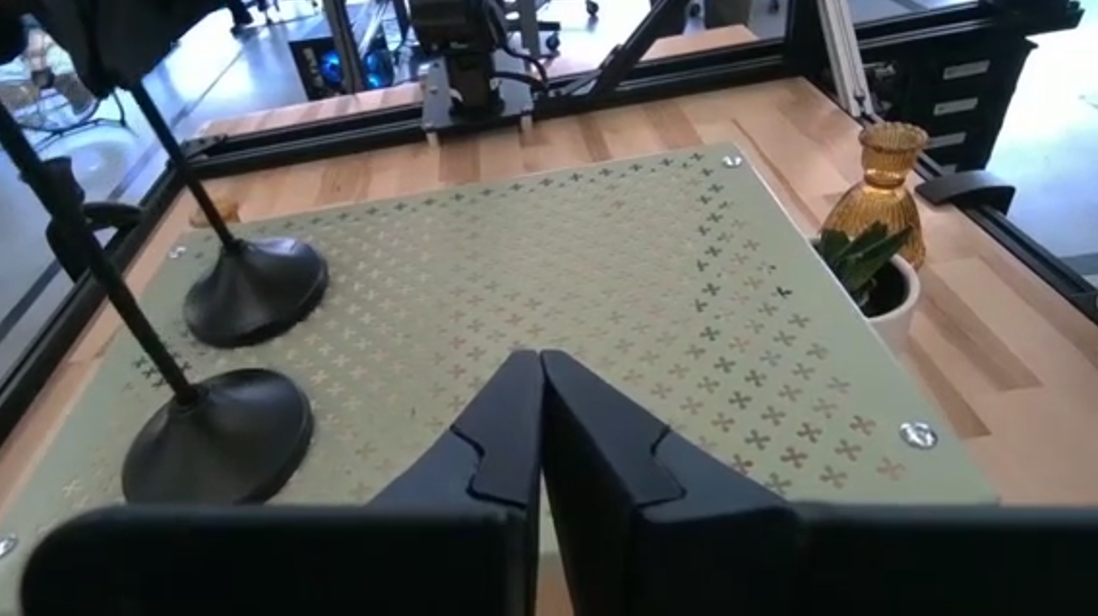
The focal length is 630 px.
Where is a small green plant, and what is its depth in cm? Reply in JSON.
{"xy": [856, 256], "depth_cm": 33.1}
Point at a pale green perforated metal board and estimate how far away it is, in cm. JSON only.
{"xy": [638, 264], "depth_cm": 27.8}
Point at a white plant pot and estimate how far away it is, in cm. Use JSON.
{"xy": [895, 318], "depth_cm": 31.8}
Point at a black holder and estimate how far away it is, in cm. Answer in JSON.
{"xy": [215, 452], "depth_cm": 21.2}
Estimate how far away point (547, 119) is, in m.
0.730
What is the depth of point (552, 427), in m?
0.088
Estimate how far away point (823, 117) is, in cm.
63.0
